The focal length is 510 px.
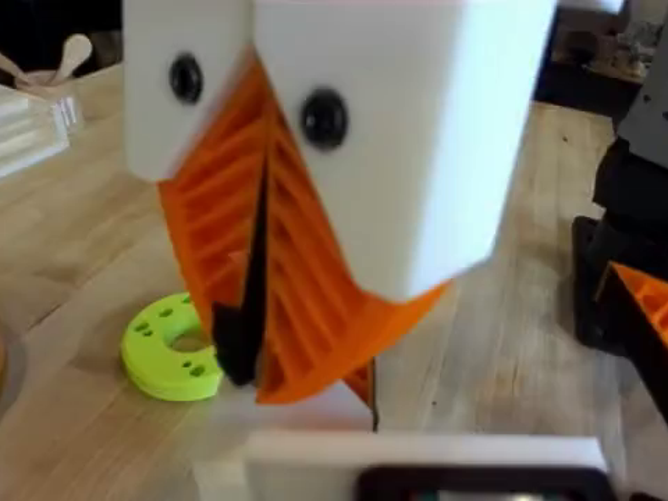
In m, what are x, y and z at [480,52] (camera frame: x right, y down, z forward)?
(0.023, -0.030, 0.076)

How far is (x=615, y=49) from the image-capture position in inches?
70.71

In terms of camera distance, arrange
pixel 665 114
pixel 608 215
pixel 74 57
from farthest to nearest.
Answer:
1. pixel 74 57
2. pixel 608 215
3. pixel 665 114

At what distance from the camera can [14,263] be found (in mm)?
429

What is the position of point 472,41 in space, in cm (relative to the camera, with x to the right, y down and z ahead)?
(2.1, -3.1, 7.5)

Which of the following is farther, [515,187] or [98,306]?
[515,187]

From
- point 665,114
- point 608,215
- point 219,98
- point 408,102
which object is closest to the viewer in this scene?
point 408,102

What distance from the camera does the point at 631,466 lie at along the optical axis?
1.026 ft

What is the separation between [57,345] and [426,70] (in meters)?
0.362

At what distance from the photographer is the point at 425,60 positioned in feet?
0.251

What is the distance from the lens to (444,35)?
0.074 m

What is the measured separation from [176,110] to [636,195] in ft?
1.279

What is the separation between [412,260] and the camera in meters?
0.091

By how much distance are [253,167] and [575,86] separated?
188.8 cm

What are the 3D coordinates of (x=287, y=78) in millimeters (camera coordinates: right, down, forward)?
(-8, -30, 91)

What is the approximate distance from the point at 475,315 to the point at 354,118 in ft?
1.176

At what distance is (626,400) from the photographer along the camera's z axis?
13.98 inches

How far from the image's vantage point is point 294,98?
91 mm

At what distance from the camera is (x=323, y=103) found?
8.8 centimetres

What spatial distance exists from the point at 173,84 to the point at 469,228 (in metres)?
0.073

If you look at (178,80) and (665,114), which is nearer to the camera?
(178,80)

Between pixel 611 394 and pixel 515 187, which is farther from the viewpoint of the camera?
pixel 515 187

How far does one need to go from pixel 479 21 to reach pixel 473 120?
15 millimetres
